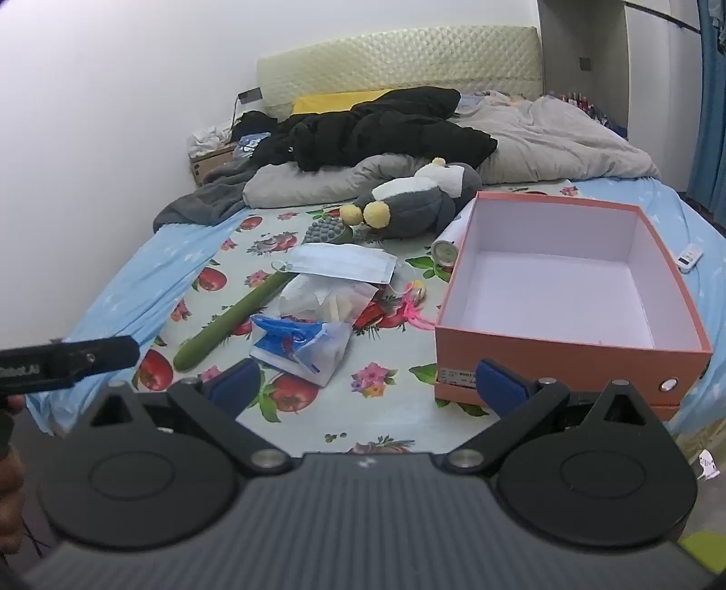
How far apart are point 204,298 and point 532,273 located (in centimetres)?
61.8

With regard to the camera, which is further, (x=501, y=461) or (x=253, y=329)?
(x=253, y=329)

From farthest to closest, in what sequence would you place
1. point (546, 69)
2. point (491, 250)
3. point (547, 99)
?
point (546, 69) > point (547, 99) > point (491, 250)

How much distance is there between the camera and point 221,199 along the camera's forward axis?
40.90 inches

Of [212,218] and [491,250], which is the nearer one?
[491,250]

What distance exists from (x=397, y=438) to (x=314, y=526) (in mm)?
341

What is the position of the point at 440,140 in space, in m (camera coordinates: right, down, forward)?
(0.177, -0.347, 0.771)

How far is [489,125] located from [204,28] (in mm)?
2027

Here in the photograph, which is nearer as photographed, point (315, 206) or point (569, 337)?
point (569, 337)

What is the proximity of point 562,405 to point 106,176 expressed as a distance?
186.3 centimetres

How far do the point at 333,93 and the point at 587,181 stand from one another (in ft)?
5.483

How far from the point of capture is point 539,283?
51.0 cm

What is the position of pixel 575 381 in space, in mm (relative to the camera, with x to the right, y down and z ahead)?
(207, 101, 282)

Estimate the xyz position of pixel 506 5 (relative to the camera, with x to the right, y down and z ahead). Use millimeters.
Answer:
(877, -1751, 1473)

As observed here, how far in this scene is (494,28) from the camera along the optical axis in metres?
1.546

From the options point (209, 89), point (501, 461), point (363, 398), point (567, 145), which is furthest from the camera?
point (209, 89)

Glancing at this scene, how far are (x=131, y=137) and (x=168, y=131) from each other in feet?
0.946

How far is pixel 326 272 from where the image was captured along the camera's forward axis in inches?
21.34

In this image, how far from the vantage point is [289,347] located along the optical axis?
45.8 cm

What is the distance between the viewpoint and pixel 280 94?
193.7 cm

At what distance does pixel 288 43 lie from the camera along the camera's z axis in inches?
70.26

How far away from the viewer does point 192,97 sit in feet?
5.610

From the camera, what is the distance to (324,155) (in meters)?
0.938
